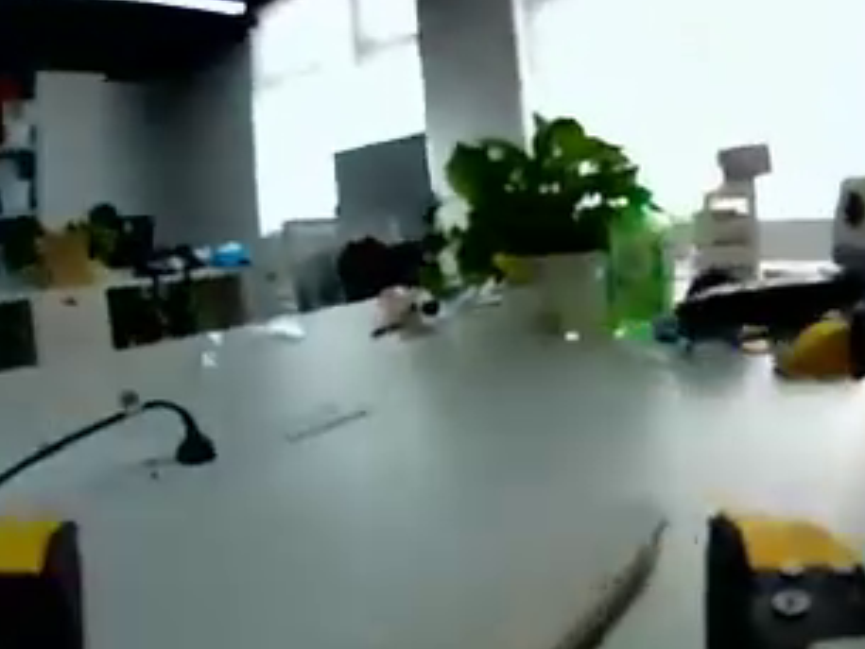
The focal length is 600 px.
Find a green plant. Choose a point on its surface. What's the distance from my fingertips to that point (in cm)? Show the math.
Where the fingertips would meet: at (388, 491), depth ≈ 12.4 cm
Green plant: at (545, 199), depth ≈ 96.7 cm
Ahead = object depth − fingertip depth = 96.7 − 12.4 = 84.3 cm
Right of the fingertips ≈ 24.5 cm
Down from the fingertips ≈ -15.5 cm
Straight-line distance = √(ahead² + right² + down²) = √(84.3² + 24.5² + (-15.5)²) = 89.1 cm
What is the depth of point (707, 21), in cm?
215.7
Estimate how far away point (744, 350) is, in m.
0.706
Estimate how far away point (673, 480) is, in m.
0.381
